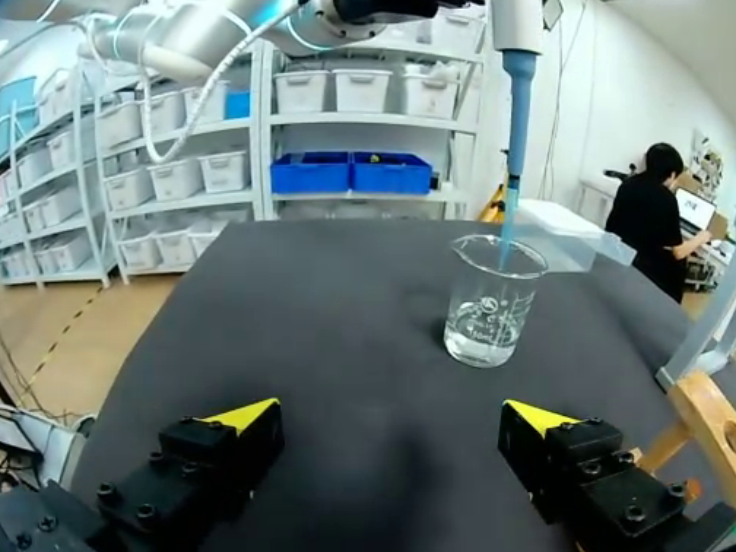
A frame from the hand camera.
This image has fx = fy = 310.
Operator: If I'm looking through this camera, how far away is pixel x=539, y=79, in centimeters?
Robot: 168.4 centimeters
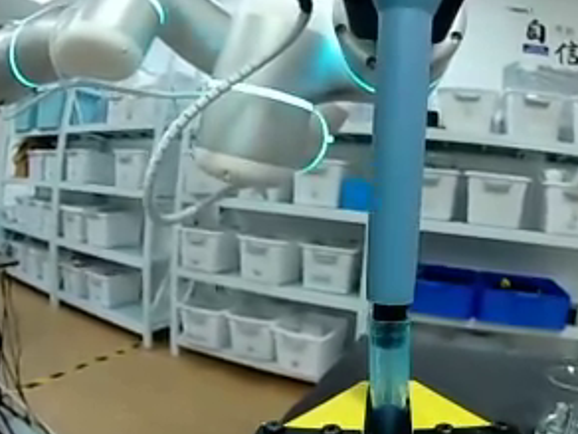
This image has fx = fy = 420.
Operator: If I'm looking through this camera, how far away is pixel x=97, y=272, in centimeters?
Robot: 280.3 centimeters
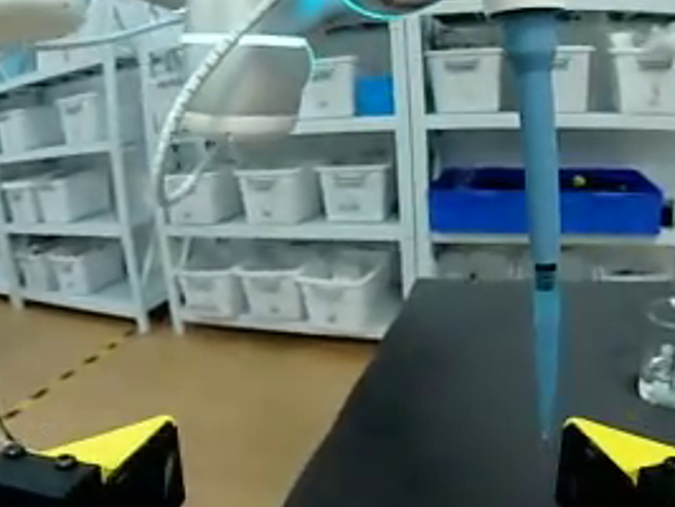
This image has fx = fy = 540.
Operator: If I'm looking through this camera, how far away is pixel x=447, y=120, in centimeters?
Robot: 182.8 centimeters
